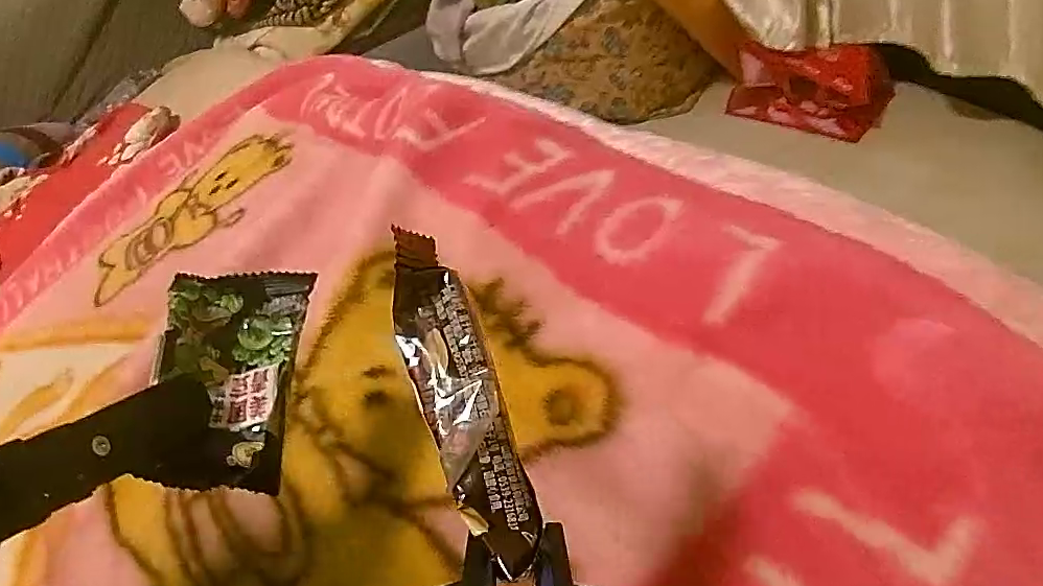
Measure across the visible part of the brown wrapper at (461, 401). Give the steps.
True size: about 1.5 cm
Opposite edges: (423, 415), (499, 388)
Size in pixels = sqrt((499 - 423)^2 + (415 - 388)^2) = 81 px
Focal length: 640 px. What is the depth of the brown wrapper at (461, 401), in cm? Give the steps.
Distance = focal length * true size / size in pixels = 640 * 1.5 / 81 = 11.9 cm
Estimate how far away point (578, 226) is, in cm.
27.1
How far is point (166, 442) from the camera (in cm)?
15.9
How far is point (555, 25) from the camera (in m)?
1.143
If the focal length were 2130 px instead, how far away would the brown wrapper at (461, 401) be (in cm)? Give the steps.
Distance = focal length * true size / size in pixels = 2130 * 1.5 / 81 = 39.4 cm
